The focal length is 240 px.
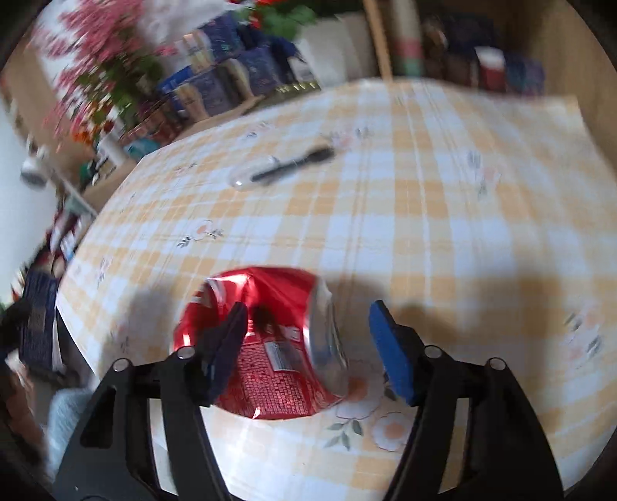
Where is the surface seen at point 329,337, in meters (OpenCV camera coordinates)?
(0.010, 0.043, 0.107)

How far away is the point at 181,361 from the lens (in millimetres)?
65

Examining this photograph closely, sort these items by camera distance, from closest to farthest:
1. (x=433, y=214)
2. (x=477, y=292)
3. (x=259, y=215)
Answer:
(x=477, y=292)
(x=433, y=214)
(x=259, y=215)

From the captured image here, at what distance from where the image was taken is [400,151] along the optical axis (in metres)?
0.242

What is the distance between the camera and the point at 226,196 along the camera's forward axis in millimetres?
283

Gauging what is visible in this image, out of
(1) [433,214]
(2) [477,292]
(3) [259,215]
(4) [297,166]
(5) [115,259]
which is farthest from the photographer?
(5) [115,259]

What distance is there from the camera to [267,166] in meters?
0.294

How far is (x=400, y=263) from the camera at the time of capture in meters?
0.167

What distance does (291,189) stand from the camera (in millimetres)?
252

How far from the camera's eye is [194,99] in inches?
24.87

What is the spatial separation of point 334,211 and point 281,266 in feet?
0.225

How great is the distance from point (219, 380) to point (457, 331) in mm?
139

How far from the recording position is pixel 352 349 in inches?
5.57

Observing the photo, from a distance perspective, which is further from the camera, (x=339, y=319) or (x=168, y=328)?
(x=168, y=328)

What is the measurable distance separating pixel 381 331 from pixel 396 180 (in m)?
0.168

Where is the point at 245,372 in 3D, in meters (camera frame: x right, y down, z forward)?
(-0.031, 0.060, 0.101)

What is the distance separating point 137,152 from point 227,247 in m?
0.791

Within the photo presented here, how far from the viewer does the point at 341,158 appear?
0.855 feet

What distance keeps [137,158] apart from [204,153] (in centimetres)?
55.9

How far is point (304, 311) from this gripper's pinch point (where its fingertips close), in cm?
2.9

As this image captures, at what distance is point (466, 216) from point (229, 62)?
2.514 feet

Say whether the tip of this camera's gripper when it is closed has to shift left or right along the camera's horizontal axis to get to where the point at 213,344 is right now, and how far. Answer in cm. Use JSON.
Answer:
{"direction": "left", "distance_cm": 3.6}

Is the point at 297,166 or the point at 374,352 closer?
the point at 374,352

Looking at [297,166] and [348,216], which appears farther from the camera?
[297,166]

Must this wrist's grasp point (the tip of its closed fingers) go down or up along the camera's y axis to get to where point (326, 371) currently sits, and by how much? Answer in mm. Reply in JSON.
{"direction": "down", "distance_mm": 22}

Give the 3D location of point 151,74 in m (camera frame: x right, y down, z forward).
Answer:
(-0.720, -0.788, 0.683)

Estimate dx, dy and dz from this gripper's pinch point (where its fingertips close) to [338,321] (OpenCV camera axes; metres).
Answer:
(0.019, 0.014, 0.026)
